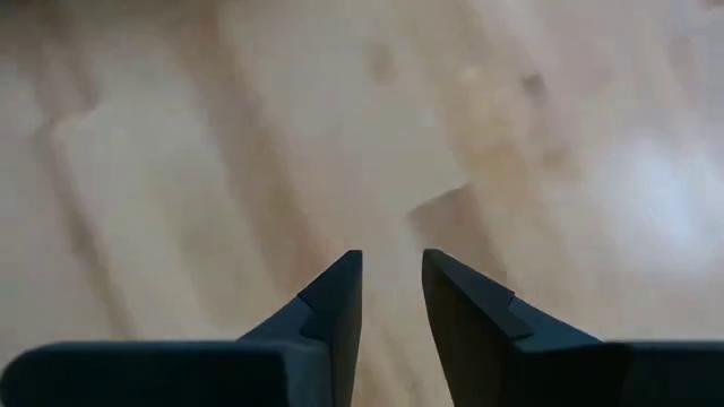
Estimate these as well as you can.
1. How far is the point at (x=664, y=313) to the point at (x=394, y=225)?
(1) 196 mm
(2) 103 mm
(1) 196 mm
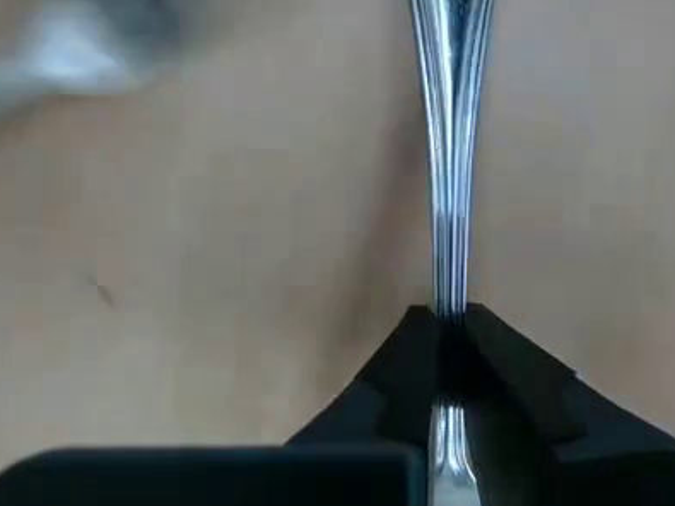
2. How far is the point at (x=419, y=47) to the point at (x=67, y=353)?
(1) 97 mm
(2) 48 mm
(1) 97 mm
